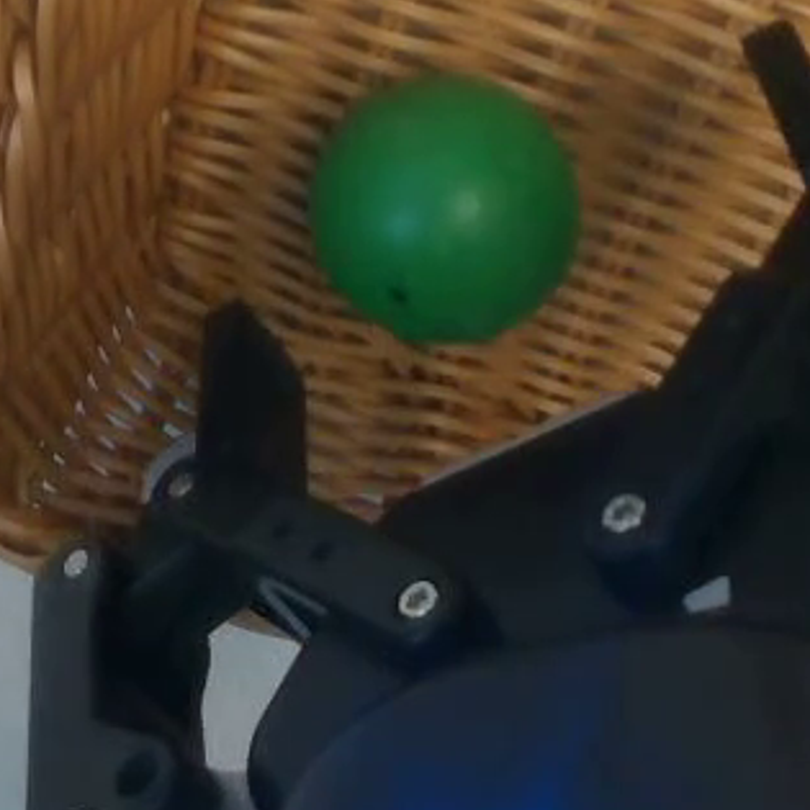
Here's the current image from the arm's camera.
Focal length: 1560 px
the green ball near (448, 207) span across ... 4.5 cm
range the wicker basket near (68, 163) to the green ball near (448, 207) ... 6.0 cm
